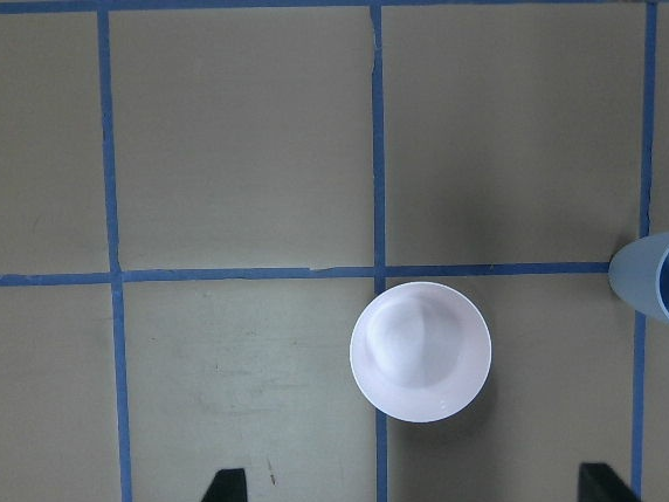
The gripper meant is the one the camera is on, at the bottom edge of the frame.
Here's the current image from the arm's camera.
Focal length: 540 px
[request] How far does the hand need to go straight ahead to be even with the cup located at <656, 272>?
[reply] 23.7cm
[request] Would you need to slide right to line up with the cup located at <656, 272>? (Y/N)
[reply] Y
